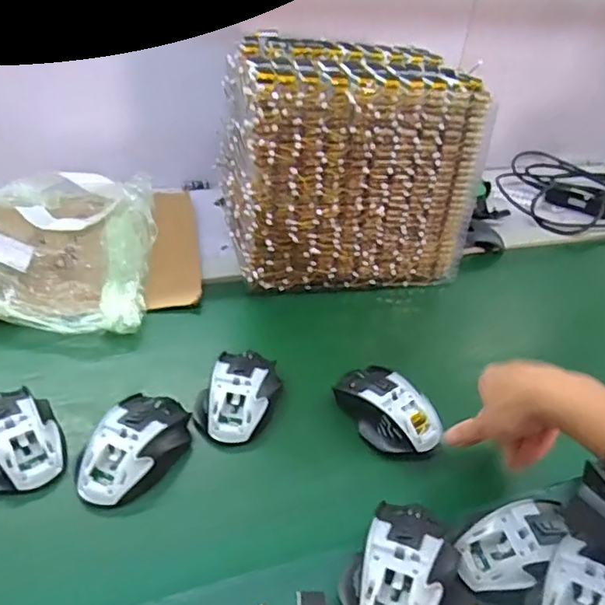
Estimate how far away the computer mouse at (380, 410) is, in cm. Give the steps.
Edges: (358, 368), (423, 455)
Actual size: about 10.7 cm
Size in the image = sqrt((423 - 358)^2 + (455 - 368)^2) = 109 px
Focal length: about 570 px
Depth = focal length * actual size / size in the image = 570 * 10.7 / 109 = 56.0 cm
